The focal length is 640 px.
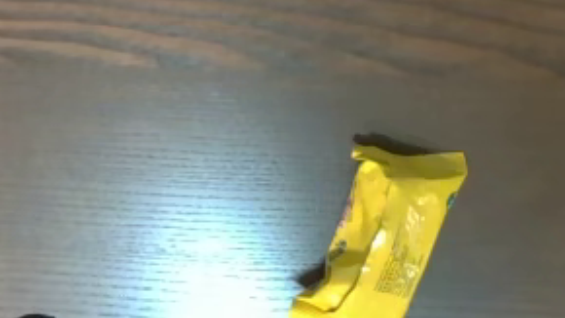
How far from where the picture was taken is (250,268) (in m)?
0.371

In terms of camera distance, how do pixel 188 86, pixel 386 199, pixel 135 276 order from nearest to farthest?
pixel 386 199, pixel 188 86, pixel 135 276

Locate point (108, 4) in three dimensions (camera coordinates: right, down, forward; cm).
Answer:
(-9.1, -8.2, 34.3)

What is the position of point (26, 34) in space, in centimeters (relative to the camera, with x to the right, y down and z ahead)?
(-13.4, -6.6, 34.8)

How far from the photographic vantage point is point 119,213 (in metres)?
0.367

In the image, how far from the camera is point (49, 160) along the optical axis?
363 millimetres

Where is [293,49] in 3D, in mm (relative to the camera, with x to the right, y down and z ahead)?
(6, -59, 343)

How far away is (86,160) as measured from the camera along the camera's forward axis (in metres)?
0.362

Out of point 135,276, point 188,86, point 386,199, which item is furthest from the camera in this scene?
point 135,276

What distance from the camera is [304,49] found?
34.3cm

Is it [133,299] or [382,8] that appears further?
[133,299]

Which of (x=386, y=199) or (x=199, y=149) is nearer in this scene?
(x=386, y=199)

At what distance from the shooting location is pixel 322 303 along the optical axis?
34.8cm

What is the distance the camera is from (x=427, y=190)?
13.04 inches

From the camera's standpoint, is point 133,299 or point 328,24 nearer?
point 328,24

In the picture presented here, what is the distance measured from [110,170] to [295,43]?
0.124 m

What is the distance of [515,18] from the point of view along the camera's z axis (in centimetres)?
33.4

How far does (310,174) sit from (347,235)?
0.039 m

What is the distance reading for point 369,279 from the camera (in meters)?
0.333

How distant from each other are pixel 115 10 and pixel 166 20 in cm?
2.7

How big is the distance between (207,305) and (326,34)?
17.0 cm

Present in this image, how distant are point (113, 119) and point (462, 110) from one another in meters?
0.192

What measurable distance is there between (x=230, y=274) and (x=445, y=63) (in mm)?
170
